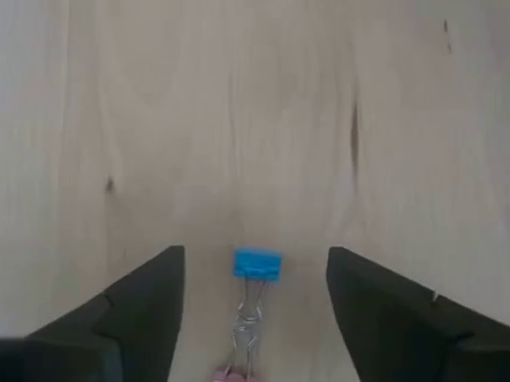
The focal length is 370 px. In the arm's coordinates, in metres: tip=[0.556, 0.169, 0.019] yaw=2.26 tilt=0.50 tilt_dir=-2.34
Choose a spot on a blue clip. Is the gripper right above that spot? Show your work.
Blue clip: pixel (257, 265)
Where the gripper would land: (260, 270)
Error right in the picture ≈ -0.002 m
Error up in the picture ≈ 0.001 m
Picture right, in the arm's axes = (cos(yaw), sin(yaw)) = (cos(2.26), sin(2.26)) = (-0.636, 0.772)
Picture up, in the arm's axes = (-sin(yaw), cos(yaw)) = (-0.772, -0.636)
Move = error right × picture right + error up × picture up = -0.002 × (-0.636, 0.772) + 0.001 × (-0.772, -0.636) = (0.001, -0.002) m
Target = tip + move = (0.556, 0.169) + (0.001, -0.002) = (0.557, 0.167) m
Length of the move = √(0.001² + (-0.002)²) = 0.002 m
Lined up (within 0.02 m)? 0.002 < 0.02, so yes
